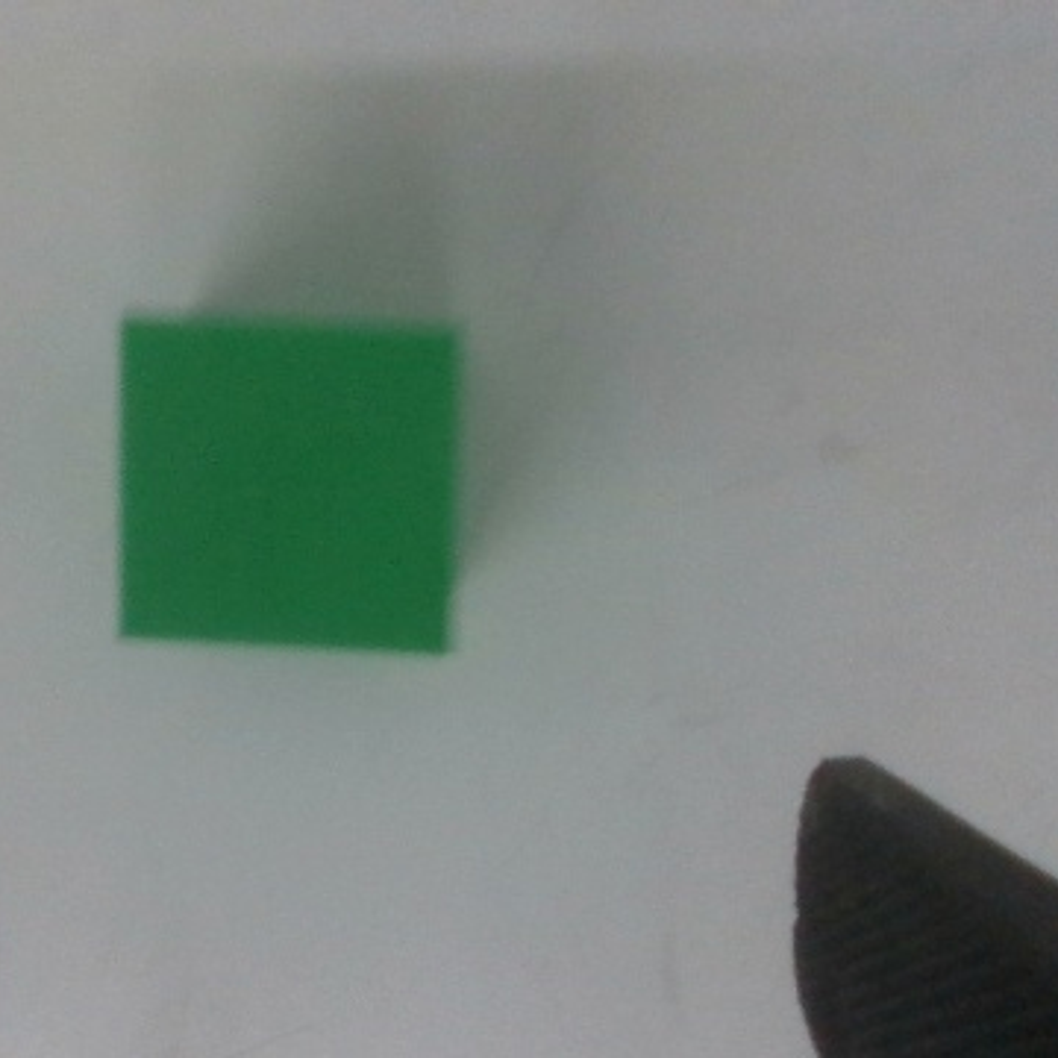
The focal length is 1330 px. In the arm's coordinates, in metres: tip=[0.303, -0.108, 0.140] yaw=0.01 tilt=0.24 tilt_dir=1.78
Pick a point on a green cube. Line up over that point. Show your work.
Green cube: pixel (292, 415)
Where the gripper would land: (408, 657)
Offset right in the image ≈ -0.015 m
Offset up in the image ≈ 0.035 m
Image right, in the arm's axes = (cos(yaw), sin(yaw)) = (cos(0.01), sin(0.01)) = (1.000, 0.010)
Image up, in the arm's axes = (-sin(yaw), cos(yaw)) = (-0.010, 1.000)
Move = offset right · image right + offset up · image up = -0.015 · (1.000, 0.010) + 0.035 · (-0.010, 1.000) = (-0.015, 0.035) m
New position = tip + move = (0.303, -0.108) + (-0.015, 0.035) = (0.288, -0.073) m
Length of the move = √((-0.015)² + 0.035²) = 0.038 m
Lined up to begin with (within 0.02 m)? 0.038 ≥ 0.02, so no
